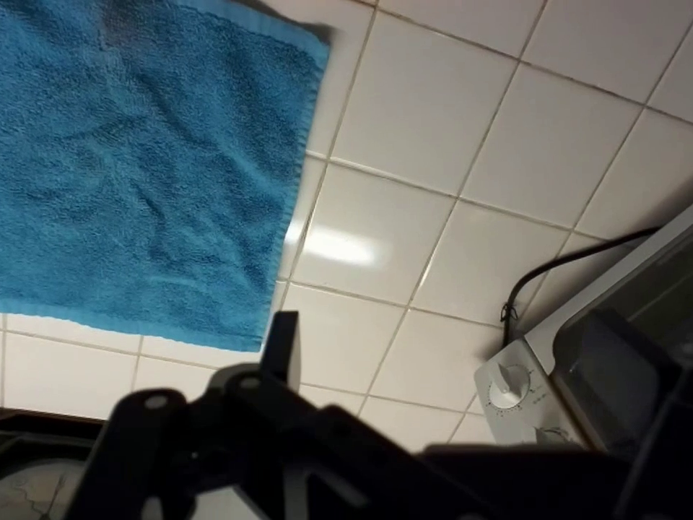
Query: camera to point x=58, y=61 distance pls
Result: Roughly 0.353 m.
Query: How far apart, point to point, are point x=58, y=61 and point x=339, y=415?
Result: Roughly 0.358 m.
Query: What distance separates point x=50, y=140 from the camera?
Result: Roughly 0.377 m.
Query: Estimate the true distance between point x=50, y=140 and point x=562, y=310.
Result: Roughly 0.426 m.
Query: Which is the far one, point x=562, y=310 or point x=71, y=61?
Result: Point x=562, y=310.
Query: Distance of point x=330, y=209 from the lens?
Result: Roughly 0.425 m.
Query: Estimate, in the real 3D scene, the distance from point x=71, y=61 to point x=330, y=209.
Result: Roughly 0.207 m.
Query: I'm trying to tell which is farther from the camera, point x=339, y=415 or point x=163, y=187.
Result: Point x=163, y=187.
